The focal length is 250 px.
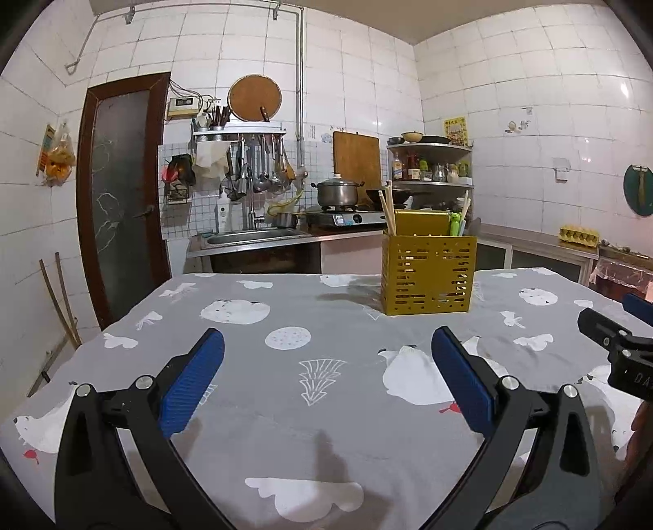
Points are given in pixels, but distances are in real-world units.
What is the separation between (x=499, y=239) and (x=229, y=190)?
163.7cm

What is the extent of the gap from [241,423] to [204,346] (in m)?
0.142

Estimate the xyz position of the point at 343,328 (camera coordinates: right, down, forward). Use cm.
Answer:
(2.5, 9.9, 35.4)

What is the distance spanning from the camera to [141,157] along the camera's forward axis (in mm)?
1152

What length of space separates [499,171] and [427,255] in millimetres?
1866

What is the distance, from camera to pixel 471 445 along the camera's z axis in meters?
0.137

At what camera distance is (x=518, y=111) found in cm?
126.0

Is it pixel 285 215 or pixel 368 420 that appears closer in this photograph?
pixel 368 420

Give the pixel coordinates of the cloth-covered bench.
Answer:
(285, 407)

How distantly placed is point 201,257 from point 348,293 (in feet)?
2.406

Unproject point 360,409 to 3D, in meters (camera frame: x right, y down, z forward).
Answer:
(0.031, 0.137, 0.201)

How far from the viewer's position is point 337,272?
1313mm

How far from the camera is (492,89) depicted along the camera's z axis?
139.2cm

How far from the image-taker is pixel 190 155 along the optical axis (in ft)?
4.057

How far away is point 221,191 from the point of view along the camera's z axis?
4.664 ft

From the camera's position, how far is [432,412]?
7.31 inches

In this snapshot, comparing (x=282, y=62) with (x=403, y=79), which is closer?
(x=282, y=62)

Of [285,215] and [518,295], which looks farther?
[285,215]
